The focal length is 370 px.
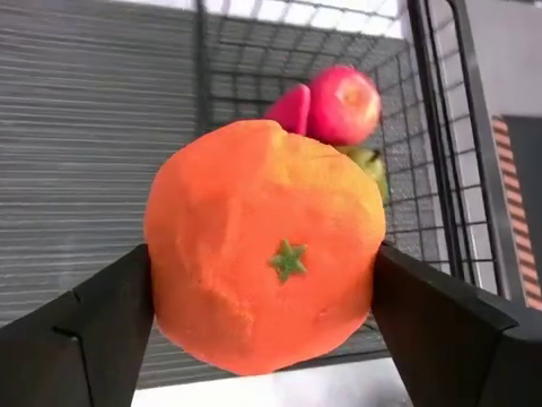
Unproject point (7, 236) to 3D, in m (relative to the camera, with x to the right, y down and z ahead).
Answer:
(-0.216, 0.027, 0.276)

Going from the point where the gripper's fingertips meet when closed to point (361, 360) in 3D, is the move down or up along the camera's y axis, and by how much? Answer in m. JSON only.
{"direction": "down", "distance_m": 0.140}

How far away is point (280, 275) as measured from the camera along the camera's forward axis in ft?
0.298

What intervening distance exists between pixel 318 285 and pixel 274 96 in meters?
0.324

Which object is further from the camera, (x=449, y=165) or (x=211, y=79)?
(x=449, y=165)

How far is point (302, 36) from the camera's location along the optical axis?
1.353ft

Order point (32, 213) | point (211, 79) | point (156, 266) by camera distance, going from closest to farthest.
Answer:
point (156, 266)
point (32, 213)
point (211, 79)

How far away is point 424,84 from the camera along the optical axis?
1.500 ft

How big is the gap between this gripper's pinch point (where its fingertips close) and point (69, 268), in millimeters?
249

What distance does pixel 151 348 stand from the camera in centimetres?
30.4

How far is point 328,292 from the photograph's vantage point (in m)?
0.094

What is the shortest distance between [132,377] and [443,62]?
508 mm

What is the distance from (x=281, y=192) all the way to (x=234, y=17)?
35.9 cm

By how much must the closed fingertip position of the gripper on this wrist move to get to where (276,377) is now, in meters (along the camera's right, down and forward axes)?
(0.005, 0.144, 0.231)

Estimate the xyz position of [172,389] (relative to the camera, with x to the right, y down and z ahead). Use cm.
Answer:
(-8.5, 16.0, 30.5)

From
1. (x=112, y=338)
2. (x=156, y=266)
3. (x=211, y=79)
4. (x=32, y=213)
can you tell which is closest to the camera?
(x=112, y=338)

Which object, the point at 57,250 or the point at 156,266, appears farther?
the point at 57,250

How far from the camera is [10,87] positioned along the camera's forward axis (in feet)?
0.964

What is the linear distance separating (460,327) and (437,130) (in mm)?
421

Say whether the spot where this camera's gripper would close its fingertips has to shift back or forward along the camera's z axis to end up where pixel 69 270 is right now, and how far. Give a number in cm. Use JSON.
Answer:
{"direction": "forward", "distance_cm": 18.0}

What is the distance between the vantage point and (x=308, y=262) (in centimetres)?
9.3

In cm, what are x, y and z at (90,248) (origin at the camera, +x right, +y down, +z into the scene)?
(-15.5, 3.8, 29.8)

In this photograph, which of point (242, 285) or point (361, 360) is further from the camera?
point (361, 360)

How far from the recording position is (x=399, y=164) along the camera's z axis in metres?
0.432

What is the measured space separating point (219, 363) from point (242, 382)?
0.265 m

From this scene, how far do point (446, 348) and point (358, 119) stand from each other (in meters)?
0.290

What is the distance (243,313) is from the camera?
0.287 feet
